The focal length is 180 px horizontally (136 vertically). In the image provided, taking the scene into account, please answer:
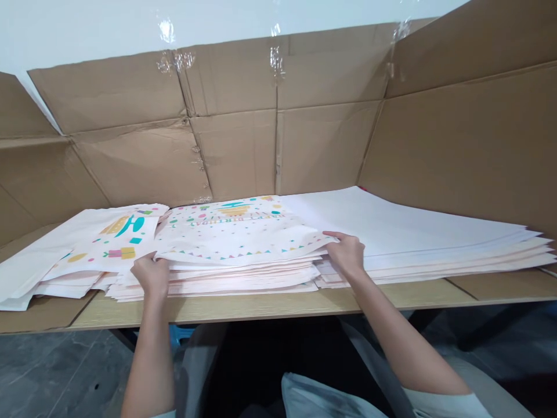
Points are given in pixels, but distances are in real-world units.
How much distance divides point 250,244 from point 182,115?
1.927 feet

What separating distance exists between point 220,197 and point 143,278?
1.806 feet

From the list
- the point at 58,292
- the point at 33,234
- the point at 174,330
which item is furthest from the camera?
the point at 174,330

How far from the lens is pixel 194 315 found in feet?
0.941

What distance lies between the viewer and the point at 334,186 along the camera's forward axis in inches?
33.99

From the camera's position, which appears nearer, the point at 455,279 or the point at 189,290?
the point at 189,290

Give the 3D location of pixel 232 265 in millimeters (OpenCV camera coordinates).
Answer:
(-93, 151, 353)

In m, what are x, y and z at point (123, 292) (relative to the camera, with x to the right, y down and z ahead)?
(-0.302, 0.224, 0.292)

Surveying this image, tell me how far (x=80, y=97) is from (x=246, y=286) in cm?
85.6

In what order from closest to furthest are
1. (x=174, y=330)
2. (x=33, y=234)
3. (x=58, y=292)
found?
(x=58, y=292), (x=33, y=234), (x=174, y=330)

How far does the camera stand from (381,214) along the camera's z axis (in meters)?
0.631

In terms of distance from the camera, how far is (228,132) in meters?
0.615

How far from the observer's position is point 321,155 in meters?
0.778

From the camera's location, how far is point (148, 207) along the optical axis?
60.5 centimetres

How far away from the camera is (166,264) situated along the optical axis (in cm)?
30.4

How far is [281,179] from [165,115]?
0.525 m

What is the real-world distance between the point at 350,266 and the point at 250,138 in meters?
0.595

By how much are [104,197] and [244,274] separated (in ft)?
2.408

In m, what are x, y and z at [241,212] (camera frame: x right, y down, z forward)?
(-0.139, 0.016, 0.667)

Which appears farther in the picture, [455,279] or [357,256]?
[455,279]

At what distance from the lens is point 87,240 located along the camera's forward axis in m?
0.347

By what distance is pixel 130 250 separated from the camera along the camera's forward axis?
0.362m

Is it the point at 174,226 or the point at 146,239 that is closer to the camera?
the point at 146,239
